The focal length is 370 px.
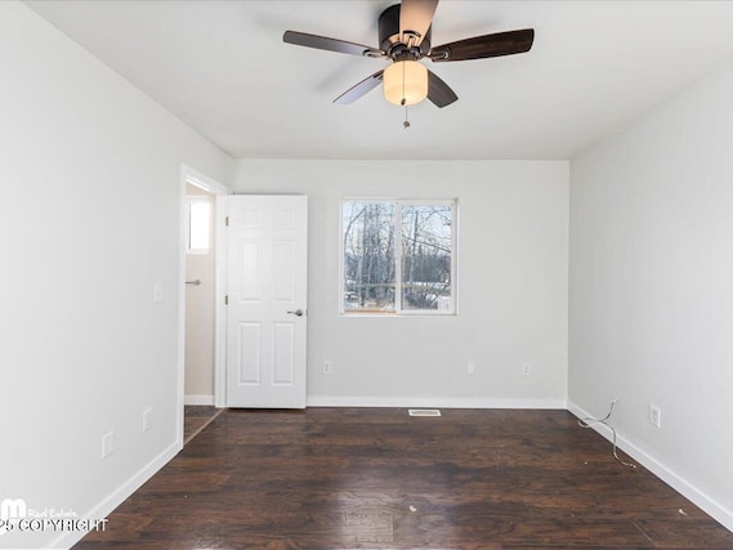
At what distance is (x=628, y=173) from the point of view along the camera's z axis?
271 cm

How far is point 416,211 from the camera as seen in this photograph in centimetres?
379

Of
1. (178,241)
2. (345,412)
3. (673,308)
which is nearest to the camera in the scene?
(673,308)

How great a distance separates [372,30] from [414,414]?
3022 mm

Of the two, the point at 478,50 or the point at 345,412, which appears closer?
the point at 478,50

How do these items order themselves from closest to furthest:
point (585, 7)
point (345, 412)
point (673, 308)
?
1. point (585, 7)
2. point (673, 308)
3. point (345, 412)

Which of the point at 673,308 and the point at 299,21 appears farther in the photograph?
the point at 673,308

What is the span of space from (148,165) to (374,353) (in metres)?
2.43

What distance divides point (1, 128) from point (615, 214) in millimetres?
3673

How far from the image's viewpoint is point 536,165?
3.60 meters

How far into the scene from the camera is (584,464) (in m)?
2.51

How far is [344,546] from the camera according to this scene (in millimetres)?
1779

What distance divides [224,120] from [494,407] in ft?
11.4

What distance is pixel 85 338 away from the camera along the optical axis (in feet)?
6.28

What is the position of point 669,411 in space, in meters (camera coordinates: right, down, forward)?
(1.93, 0.87, 2.28)

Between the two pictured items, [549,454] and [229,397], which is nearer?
[549,454]

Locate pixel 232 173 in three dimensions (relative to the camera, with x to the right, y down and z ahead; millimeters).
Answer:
(-1316, -1005, 3695)

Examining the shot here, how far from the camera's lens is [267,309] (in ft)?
11.7

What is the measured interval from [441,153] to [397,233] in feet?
2.88

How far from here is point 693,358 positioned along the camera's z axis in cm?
211

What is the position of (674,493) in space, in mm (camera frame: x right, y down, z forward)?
(1861, 1322, 2163)

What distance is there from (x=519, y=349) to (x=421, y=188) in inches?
73.7

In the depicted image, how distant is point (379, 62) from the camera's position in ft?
6.55
